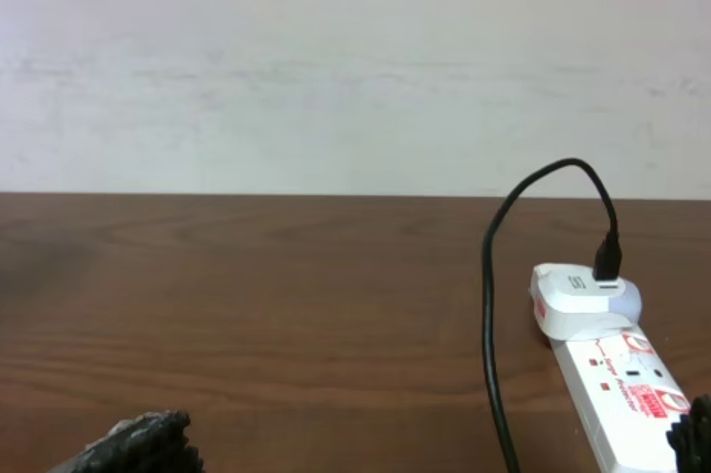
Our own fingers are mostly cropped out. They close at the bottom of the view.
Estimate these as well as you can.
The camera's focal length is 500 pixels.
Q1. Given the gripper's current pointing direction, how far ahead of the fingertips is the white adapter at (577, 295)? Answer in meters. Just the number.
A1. 0.228

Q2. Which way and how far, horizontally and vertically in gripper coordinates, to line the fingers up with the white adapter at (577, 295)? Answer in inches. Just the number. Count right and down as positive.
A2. 4.1, 3.2

